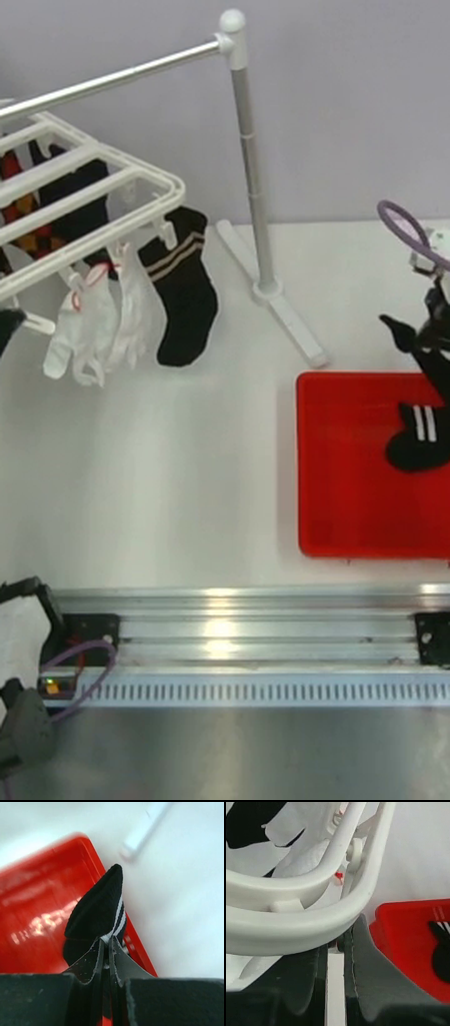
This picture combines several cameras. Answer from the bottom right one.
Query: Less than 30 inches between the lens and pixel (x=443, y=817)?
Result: Nope.
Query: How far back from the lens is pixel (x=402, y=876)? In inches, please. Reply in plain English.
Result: Looks like 30.9 inches.
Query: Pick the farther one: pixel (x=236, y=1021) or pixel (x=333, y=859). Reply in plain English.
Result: Pixel (x=333, y=859) is the more distant one.
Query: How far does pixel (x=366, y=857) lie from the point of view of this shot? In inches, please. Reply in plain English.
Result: The camera is 5.9 inches from pixel (x=366, y=857).
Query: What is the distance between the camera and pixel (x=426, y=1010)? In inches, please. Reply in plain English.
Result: Close to 1.4 inches.
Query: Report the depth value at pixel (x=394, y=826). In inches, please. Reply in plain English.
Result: 33.0 inches or so.
